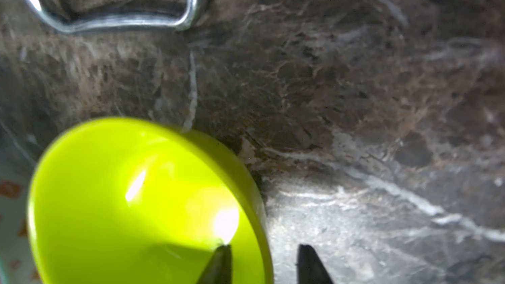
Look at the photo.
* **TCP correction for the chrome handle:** left 9 cm, up 8 cm
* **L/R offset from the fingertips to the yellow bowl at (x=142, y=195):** left 7 cm
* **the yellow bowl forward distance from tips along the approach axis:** 4 cm
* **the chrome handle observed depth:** 13 cm
